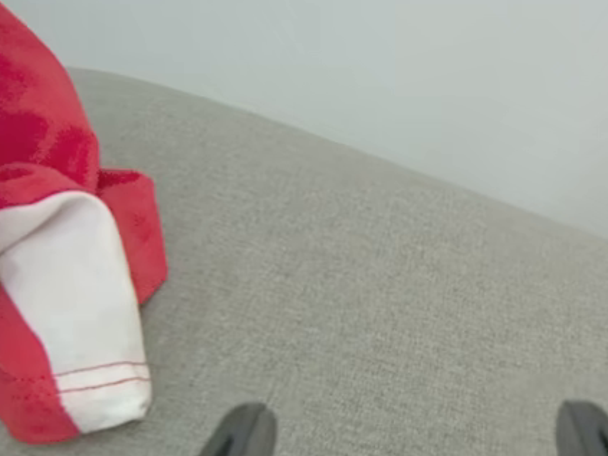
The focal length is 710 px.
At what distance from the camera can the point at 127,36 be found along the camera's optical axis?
1.996 ft

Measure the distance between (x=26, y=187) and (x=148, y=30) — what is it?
42.6 cm

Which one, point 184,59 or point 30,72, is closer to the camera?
point 30,72

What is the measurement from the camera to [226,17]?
22.77 inches

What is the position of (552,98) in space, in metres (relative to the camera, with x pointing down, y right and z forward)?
(-0.098, 0.187, 0.533)

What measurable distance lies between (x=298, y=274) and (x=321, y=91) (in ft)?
1.14

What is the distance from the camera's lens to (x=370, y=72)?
565mm

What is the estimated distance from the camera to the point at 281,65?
58.3 cm

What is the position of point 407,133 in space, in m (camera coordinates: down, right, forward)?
(-0.075, 0.083, 0.577)

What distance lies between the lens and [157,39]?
60.2 cm

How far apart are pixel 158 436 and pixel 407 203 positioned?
187 millimetres

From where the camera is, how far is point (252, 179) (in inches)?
12.54

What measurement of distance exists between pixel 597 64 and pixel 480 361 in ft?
1.19

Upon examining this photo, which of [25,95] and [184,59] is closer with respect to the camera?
[25,95]

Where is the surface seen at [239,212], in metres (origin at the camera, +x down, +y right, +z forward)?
(-0.006, -0.025, 0.289)

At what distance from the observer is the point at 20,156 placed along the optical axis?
0.23 m

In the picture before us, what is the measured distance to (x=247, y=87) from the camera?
0.60 m

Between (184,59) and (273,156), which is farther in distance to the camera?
(184,59)

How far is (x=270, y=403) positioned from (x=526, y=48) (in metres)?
0.41

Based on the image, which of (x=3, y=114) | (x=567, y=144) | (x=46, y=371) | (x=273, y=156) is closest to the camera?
(x=46, y=371)

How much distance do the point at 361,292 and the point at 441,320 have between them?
1.20 inches

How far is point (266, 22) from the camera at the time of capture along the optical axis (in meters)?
0.57

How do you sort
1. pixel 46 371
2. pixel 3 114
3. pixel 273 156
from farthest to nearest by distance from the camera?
pixel 273 156 → pixel 3 114 → pixel 46 371
